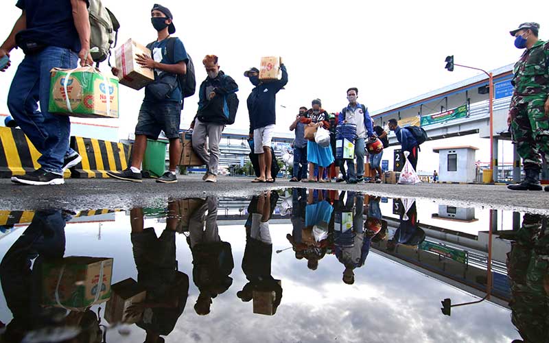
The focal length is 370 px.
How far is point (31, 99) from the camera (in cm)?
260.9
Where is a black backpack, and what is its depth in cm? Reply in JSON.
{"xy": [182, 79], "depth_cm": 354.1}
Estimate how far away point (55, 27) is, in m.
2.512
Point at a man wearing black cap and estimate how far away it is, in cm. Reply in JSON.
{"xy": [263, 119], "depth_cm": 427.5}
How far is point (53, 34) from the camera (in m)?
2.507
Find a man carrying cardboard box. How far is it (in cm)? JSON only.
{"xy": [159, 97], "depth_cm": 329.0}
